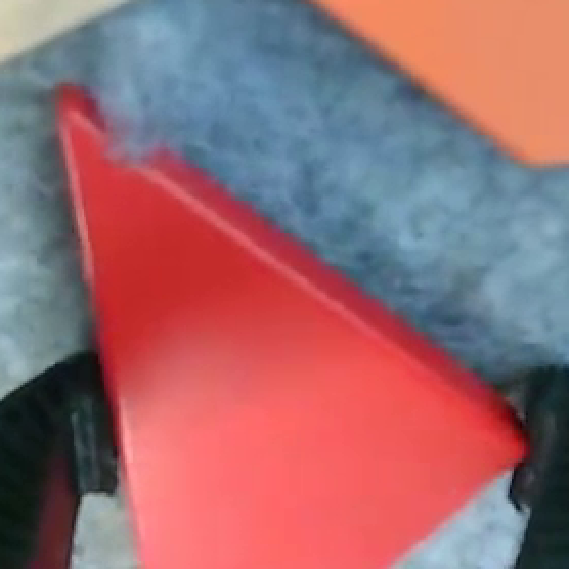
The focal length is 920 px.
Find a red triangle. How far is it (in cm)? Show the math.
Position in the image: (301, 436)
Opposite edges: (112, 396), (426, 339)
Apparent span = sqrt((426 - 112)**2 + (396 - 339)**2) = 319 px
Physical span ~ 3.7 cm
Distance from the camera = focal length * physical span / apparent span = 920 * 3.7 / 319 = 10.7 cm
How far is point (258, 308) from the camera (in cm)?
10.0
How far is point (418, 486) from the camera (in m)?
0.108
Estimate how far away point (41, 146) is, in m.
0.103
